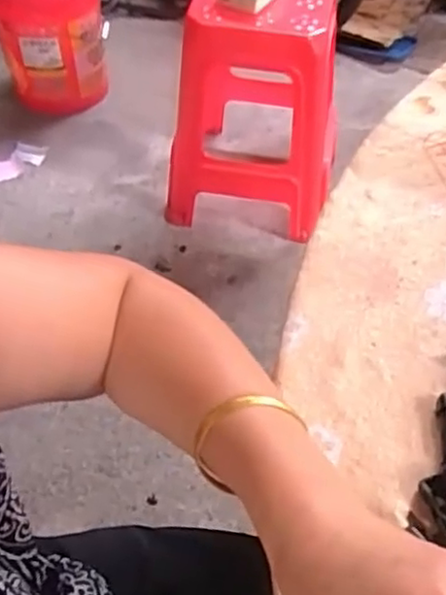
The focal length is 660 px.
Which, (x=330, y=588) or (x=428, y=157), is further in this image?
(x=428, y=157)

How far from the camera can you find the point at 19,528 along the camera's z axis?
330 millimetres

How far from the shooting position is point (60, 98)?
1751 mm

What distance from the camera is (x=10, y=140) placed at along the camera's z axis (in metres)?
1.749

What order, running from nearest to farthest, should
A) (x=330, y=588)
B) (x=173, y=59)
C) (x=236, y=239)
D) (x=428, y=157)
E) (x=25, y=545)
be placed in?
(x=330, y=588), (x=25, y=545), (x=428, y=157), (x=236, y=239), (x=173, y=59)

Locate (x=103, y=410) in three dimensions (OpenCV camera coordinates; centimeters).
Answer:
(-22.9, 22.1, 125.9)

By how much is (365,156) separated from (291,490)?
34.0cm

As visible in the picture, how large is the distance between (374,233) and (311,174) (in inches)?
40.70

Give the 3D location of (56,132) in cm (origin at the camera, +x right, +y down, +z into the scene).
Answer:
(-41.9, -40.9, 173.7)

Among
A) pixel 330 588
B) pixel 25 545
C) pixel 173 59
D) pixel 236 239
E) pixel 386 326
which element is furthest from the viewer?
pixel 173 59

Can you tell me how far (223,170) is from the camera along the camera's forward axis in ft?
4.900

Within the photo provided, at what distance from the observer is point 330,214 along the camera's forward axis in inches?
19.52

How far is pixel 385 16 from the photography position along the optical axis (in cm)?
219.7

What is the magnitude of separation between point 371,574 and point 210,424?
0.384 ft

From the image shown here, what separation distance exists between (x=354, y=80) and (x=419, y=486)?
187.6cm

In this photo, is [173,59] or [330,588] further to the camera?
[173,59]

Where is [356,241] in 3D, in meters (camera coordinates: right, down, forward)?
(0.095, -0.038, 0.478)

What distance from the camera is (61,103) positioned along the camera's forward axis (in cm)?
175.9

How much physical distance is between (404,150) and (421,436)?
0.259 meters

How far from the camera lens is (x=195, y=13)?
130.0cm

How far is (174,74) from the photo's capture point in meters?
1.903

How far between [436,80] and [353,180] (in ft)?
0.515
